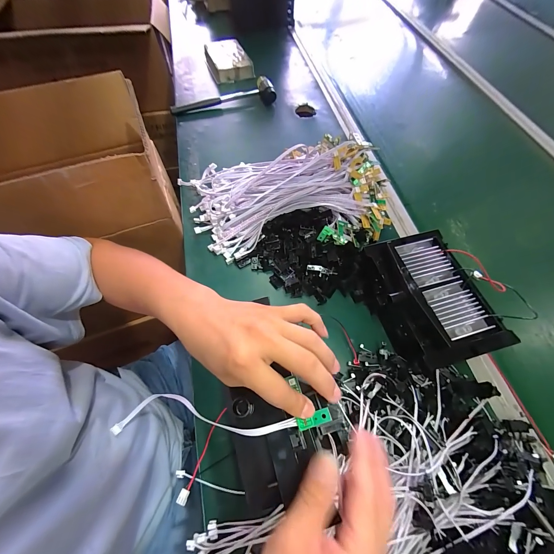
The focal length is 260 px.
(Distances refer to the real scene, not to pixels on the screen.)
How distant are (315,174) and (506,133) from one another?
853 mm

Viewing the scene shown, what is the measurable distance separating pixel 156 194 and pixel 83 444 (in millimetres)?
329

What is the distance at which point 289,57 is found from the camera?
32.99 inches

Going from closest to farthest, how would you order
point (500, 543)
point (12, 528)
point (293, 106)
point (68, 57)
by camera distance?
point (12, 528) → point (500, 543) → point (293, 106) → point (68, 57)

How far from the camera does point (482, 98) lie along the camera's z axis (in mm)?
872

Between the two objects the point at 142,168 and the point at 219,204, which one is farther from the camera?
the point at 219,204

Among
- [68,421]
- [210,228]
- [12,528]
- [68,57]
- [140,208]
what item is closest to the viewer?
[12,528]

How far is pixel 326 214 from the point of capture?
0.47 meters

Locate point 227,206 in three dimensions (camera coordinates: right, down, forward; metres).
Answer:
(-0.087, -0.120, 0.441)

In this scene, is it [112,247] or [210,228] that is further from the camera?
[210,228]

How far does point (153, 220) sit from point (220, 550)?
437 millimetres

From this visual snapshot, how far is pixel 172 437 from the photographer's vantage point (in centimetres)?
43.0

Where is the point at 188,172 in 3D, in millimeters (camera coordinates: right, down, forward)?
(-193, -227, 555)

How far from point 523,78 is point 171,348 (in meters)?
1.60

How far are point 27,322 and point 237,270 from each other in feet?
0.92

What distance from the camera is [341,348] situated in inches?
15.08

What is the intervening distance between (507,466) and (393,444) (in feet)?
0.39

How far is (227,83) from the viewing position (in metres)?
0.73

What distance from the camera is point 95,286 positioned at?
0.30m

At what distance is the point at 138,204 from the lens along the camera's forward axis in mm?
383

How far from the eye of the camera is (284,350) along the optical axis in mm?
191

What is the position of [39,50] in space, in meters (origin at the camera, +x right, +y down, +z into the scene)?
(-0.793, -0.753, 0.840)

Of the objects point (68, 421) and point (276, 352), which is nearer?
point (276, 352)
